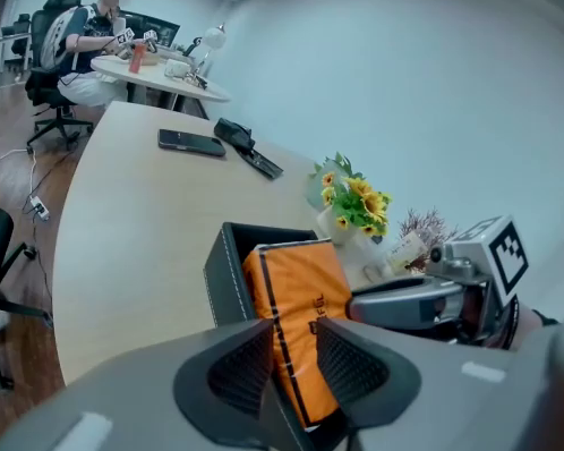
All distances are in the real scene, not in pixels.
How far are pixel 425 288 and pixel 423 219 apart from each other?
373 mm

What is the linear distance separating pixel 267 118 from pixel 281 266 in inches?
67.80

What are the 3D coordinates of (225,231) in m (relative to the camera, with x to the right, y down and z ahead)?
(-0.051, 0.005, 0.154)

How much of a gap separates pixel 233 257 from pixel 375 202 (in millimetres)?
378

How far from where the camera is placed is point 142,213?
0.210m

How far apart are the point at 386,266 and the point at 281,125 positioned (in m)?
1.385

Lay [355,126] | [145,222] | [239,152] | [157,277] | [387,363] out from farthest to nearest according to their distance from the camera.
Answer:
1. [355,126]
2. [239,152]
3. [145,222]
4. [157,277]
5. [387,363]

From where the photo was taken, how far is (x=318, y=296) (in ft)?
0.429

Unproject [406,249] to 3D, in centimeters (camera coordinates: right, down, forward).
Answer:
(30.1, 5.6, 35.4)

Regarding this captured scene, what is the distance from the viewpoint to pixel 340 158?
26.06 inches

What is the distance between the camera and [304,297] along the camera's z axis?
128 mm

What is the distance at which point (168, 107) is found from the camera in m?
0.880

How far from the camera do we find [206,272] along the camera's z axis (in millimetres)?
197

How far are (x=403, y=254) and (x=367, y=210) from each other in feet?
0.483

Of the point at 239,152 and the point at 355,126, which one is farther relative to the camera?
the point at 355,126

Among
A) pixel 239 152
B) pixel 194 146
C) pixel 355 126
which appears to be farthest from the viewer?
pixel 355 126

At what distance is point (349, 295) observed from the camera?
145 millimetres

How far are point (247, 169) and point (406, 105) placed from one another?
3.124 ft

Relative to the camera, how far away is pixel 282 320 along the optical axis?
0.116 m

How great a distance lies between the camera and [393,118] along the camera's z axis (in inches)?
30.26

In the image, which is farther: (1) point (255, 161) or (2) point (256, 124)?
(2) point (256, 124)

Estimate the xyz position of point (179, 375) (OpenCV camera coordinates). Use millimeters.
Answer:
(-39, 54, 45)
